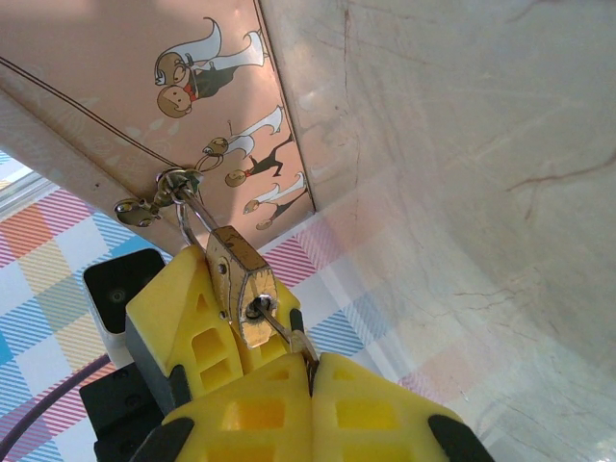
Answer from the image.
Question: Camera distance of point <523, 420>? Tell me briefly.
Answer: Roughly 11.3cm from the viewpoint.

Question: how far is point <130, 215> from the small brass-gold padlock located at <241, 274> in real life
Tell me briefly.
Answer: It comes to 7.7cm.

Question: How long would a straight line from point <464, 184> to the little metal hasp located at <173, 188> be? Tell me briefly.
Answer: About 12.2cm apart.

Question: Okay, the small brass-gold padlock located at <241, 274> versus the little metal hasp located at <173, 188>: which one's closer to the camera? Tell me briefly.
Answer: Looks like the small brass-gold padlock.

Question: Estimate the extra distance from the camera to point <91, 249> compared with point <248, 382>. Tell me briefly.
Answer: 70.1cm, approximately.

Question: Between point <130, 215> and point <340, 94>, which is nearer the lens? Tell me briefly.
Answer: Point <340, 94>, it seems.

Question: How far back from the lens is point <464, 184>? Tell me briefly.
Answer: Estimated at 6.9cm.

